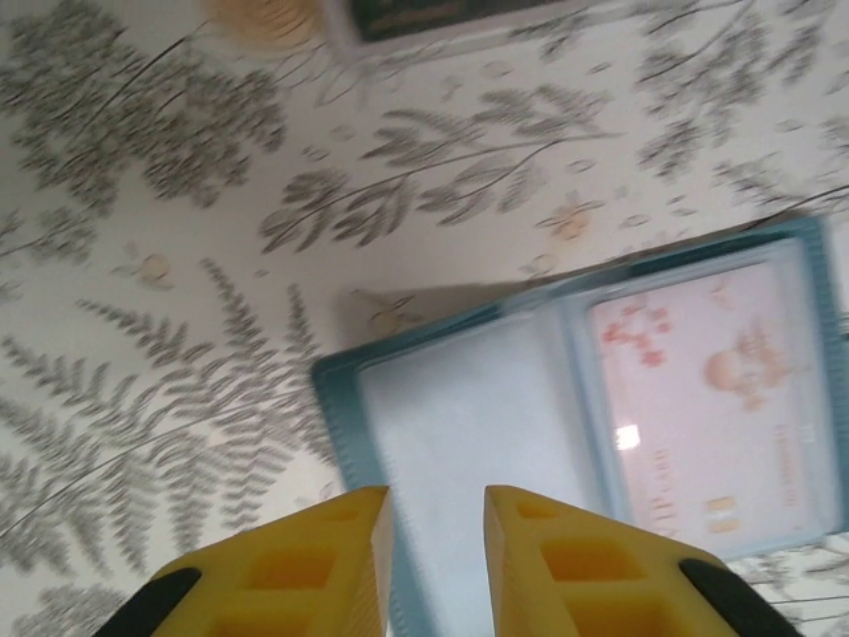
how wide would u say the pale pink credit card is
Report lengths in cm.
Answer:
5.5 centimetres.
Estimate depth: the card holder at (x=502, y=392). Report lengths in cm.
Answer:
16.5 centimetres.
